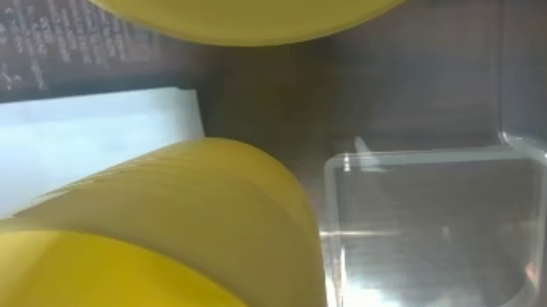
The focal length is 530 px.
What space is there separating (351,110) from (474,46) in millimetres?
45

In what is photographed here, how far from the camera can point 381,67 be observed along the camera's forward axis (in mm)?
174

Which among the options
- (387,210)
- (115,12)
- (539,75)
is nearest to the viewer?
(115,12)

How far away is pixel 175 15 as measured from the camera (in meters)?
0.113

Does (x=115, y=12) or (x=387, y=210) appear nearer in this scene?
(x=115, y=12)

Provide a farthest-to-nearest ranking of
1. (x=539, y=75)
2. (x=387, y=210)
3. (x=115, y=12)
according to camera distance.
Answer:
1. (x=387, y=210)
2. (x=539, y=75)
3. (x=115, y=12)

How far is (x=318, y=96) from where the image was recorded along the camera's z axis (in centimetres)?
18.0

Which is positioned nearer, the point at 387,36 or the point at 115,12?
the point at 115,12

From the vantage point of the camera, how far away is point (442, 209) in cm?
18.5

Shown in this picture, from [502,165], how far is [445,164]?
0.020 meters

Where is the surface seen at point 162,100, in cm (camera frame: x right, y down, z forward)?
(-3.8, -1.8, 18.7)

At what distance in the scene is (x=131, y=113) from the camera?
0.624ft

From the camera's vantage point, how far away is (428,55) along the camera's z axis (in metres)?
0.171

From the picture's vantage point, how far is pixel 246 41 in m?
0.113

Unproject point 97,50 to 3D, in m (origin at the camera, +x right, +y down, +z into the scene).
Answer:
(-0.059, -0.035, 0.186)

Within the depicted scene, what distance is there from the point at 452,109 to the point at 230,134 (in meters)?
0.077

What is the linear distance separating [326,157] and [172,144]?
0.178ft

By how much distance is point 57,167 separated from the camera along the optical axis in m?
0.200

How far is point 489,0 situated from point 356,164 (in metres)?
0.069

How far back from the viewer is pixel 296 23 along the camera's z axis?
11.2 cm

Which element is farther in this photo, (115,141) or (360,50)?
(115,141)

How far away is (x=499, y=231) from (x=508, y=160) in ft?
0.090

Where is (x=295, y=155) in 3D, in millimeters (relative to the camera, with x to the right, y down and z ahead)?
(8, 1, 187)
